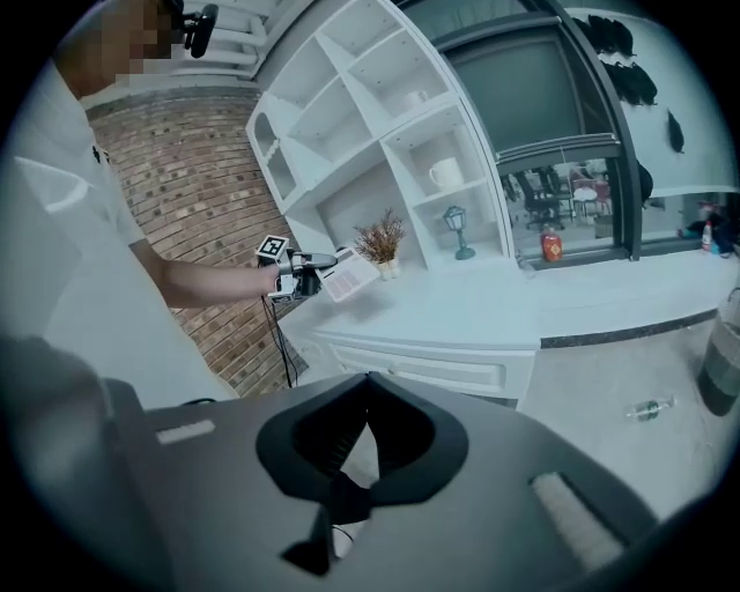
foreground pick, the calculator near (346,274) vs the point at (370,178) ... the calculator near (346,274)
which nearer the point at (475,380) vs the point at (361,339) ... the point at (475,380)
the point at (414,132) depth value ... 18.6 inches
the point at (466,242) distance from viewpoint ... 28.3 inches
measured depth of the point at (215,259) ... 28.7 inches
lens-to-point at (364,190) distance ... 34.6 inches
